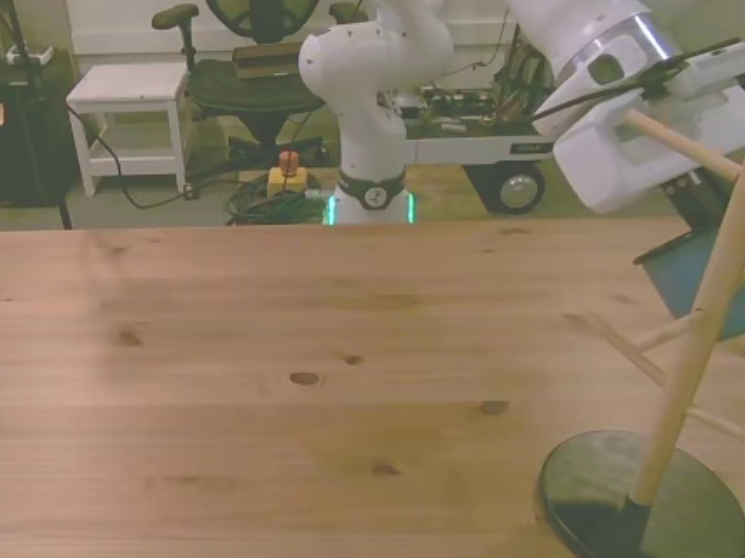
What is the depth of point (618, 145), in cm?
51.3
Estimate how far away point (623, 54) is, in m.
0.527
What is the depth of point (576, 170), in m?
0.522
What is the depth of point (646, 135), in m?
0.525
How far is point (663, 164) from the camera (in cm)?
51.7
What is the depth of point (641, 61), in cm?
52.5
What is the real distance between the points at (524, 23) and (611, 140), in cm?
14.7
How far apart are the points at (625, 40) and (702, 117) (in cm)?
9.2
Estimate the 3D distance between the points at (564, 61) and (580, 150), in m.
0.101
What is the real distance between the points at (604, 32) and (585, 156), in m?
0.110
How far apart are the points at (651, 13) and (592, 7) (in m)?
0.046
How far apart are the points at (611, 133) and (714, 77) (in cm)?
14.0
